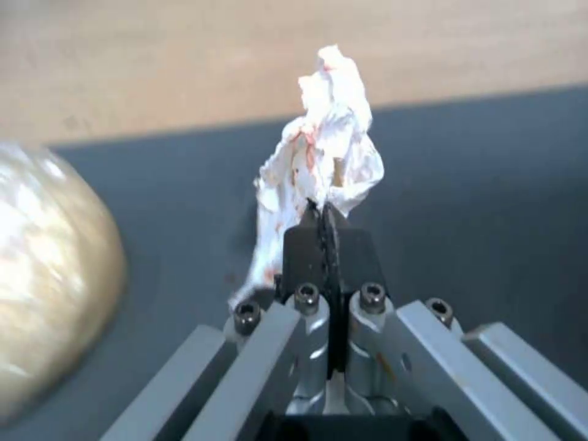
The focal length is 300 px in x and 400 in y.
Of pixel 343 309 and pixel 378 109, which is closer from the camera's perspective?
pixel 343 309

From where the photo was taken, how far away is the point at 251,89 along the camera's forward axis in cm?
23.2

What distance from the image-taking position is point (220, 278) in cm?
13.9

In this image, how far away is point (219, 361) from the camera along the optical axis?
0.243ft

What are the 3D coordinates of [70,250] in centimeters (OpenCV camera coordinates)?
(-8.3, 0.9, 10.9)

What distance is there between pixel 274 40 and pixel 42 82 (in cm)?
19.1

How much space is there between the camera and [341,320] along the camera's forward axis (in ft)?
0.324

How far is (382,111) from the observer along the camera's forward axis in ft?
0.712

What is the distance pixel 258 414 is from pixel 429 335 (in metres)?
0.043

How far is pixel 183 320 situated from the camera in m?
0.127

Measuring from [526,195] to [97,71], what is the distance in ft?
1.038

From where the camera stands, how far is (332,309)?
0.101 m

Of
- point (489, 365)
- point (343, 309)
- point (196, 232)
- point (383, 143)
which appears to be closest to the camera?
point (489, 365)

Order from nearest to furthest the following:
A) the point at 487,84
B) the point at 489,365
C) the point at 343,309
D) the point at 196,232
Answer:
1. the point at 489,365
2. the point at 343,309
3. the point at 196,232
4. the point at 487,84

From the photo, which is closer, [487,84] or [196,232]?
[196,232]

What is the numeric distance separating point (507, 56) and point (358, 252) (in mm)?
267

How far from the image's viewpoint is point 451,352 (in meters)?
0.069

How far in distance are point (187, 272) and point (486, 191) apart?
0.169 meters

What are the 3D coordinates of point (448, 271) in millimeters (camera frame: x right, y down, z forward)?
(74, 19, 144)

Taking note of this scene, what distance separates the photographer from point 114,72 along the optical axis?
24.3cm

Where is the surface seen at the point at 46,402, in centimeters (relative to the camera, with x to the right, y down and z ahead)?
(-9.1, 5.1, 10.9)

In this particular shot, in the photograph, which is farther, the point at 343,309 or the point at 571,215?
the point at 571,215

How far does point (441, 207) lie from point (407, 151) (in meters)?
0.039
